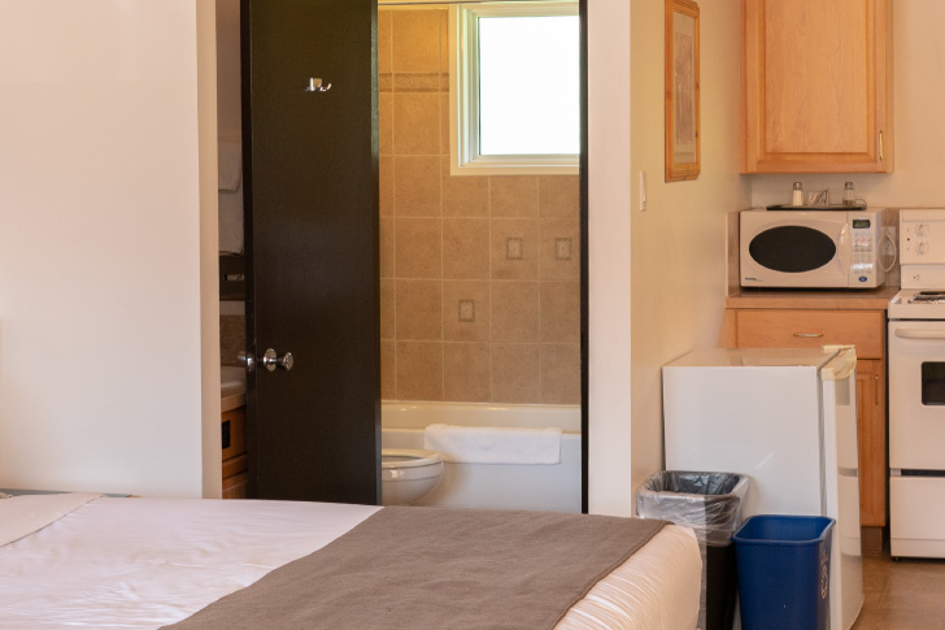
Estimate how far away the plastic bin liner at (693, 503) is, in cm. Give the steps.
Edge pixels: (636, 507), (746, 507)
Actual size ≈ 28.6 cm
Size in the image = 746 - 636 = 110 px
Focal length ≈ 1620 px
Depth = focal length × actual size / size in the image = 1620 × 28.6 / 110 = 421.2 cm
